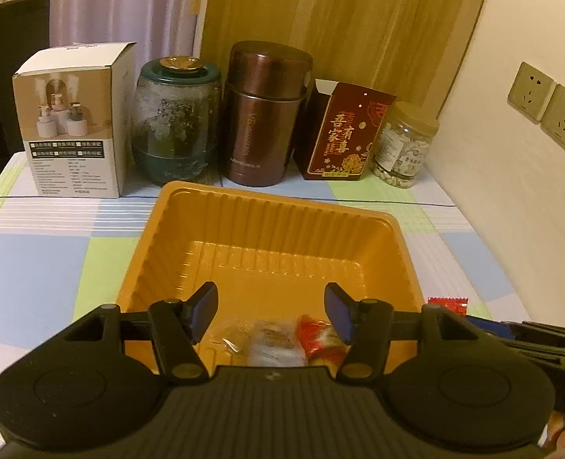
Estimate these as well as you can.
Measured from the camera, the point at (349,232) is 339 mm away.
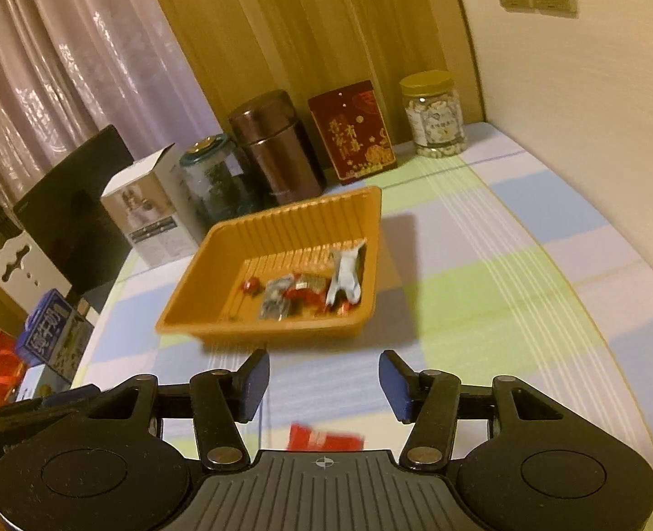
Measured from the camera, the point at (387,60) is 536 mm away.
